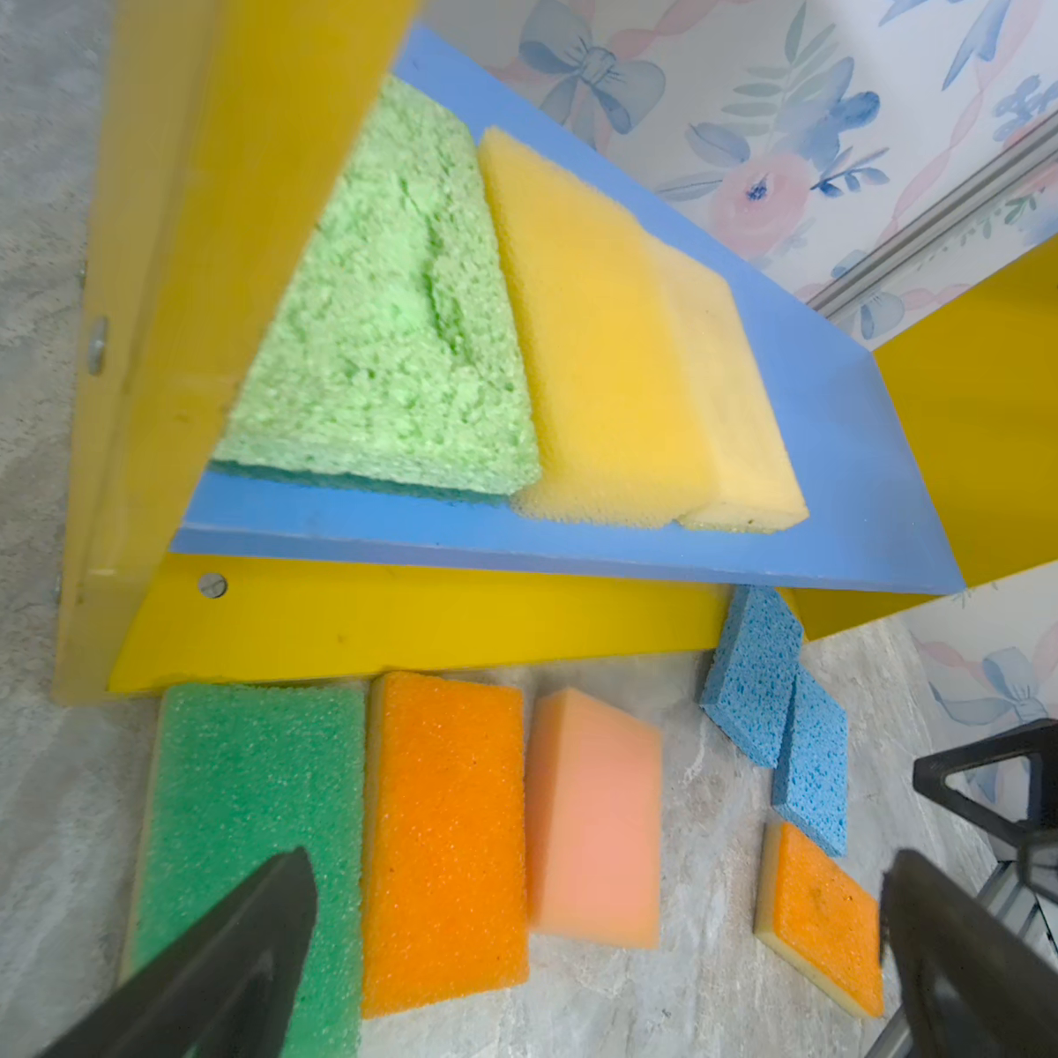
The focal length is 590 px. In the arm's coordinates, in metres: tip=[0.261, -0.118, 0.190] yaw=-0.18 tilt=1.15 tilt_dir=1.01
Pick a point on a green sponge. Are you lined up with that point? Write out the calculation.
Green sponge: at (383, 391)
Going straight down, the gripper lands at: (267, 914)
Error right in the picture ≈ -0.042 m, ignoring height (the point only appears right of the landing spot because of the viewpoint)
Error up in the picture ≈ 0.088 m
Picture right, in the arm's axes = (cos(yaw), sin(yaw)) = (cos(-0.18), sin(-0.18)) = (0.984, -0.179)
Picture up, in the arm's axes = (-sin(yaw), cos(yaw)) = (0.179, 0.984)
Move = error right · picture right + error up · picture up = -0.042 · (0.984, -0.179) + 0.088 · (0.179, 0.984) = (-0.026, 0.094) m
Goal = tip + move = (0.261, -0.118) + (-0.026, 0.094) = (0.235, -0.024) m
Distance to move = √((-0.026)² + 0.094²) = 0.098 m
Lined up (within 0.02 m)? 0.098 ≥ 0.02, so no
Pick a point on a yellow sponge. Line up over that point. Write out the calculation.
Yellow sponge: at (624, 450)
Going straight down, the gripper lands at: (267, 914)
Error right in the picture ≈ 0.023 m
Error up in the picture ≈ 0.103 m
Picture right, in the arm's axes = (cos(yaw), sin(yaw)) = (cos(-0.18), sin(-0.18)) = (0.984, -0.179)
Picture up, in the arm's axes = (-sin(yaw), cos(yaw)) = (0.179, 0.984)
Move = error right · picture right + error up · picture up = 0.023 · (0.984, -0.179) + 0.103 · (0.179, 0.984) = (0.041, 0.097) m
Goal = tip + move = (0.261, -0.118) + (0.041, 0.097) = (0.302, -0.021) m
Distance to move = √(0.041² + 0.097²) = 0.105 m
Already lined up (within 0.02 m)? 0.105 ≥ 0.02, so no
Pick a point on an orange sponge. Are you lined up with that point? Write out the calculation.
Orange sponge: at (443, 780)
Going straight down, the gripper lands at: (267, 914)
Error right in the picture ≈ 0.054 m
Error up in the picture ≈ 0.046 m
Picture right, in the arm's axes = (cos(yaw), sin(yaw)) = (cos(-0.18), sin(-0.18)) = (0.984, -0.179)
Picture up, in the arm's axes = (-sin(yaw), cos(yaw)) = (0.179, 0.984)
Move = error right · picture right + error up · picture up = 0.054 · (0.984, -0.179) + 0.046 · (0.179, 0.984) = (0.061, 0.036) m
Goal = tip + move = (0.261, -0.118) + (0.061, 0.036) = (0.322, -0.082) m
Distance to move = √(0.061² + 0.036²) = 0.071 m
Lined up (within 0.02 m)? 0.071 ≥ 0.02, so no
